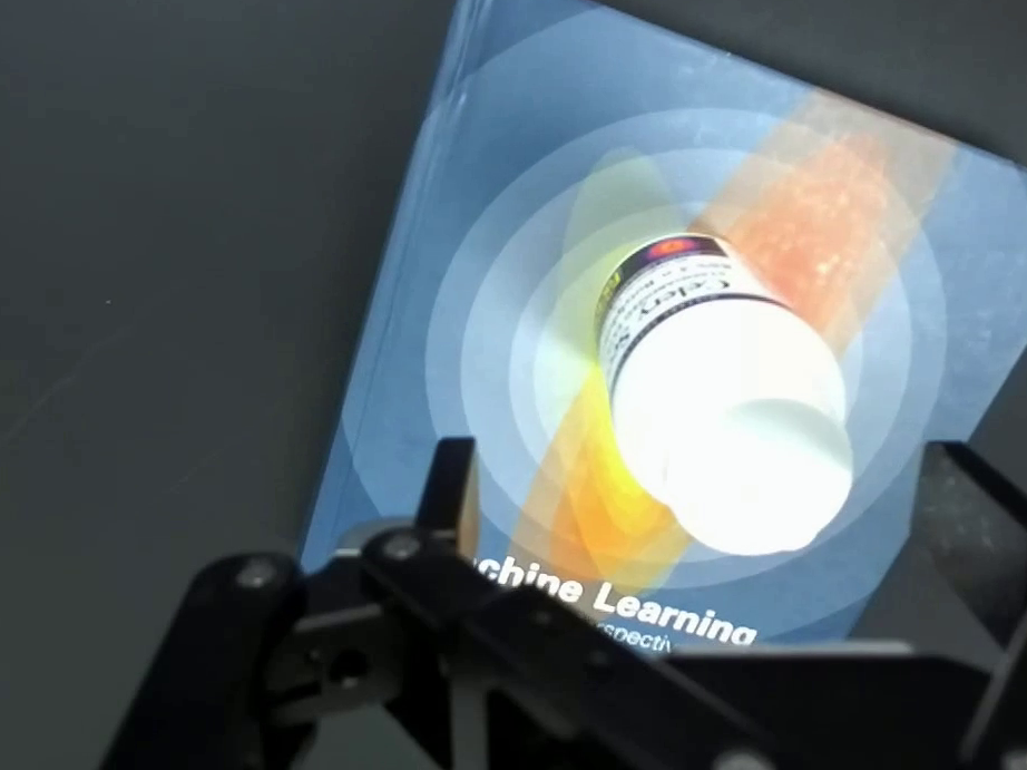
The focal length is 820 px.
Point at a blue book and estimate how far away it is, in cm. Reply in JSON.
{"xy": [612, 138], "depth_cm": 24.1}
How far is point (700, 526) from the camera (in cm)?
18.1
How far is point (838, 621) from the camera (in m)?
0.314
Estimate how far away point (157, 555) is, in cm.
34.7
